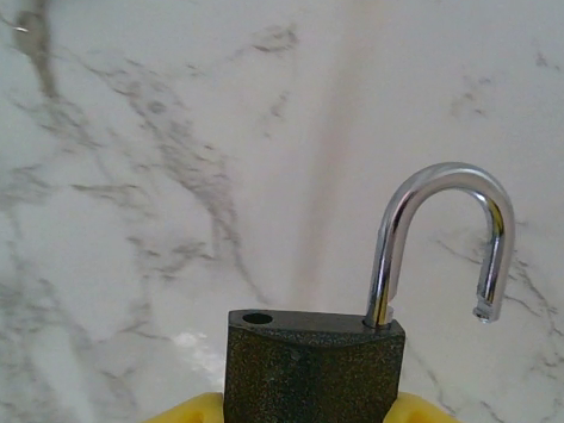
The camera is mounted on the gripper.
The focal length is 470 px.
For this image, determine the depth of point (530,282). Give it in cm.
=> 12.0 centimetres
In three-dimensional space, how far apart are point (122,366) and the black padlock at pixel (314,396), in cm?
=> 10.4 centimetres
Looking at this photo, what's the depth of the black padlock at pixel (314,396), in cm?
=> 7.8 centimetres
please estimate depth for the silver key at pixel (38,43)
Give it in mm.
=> 170 millimetres
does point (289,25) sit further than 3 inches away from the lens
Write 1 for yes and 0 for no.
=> 1
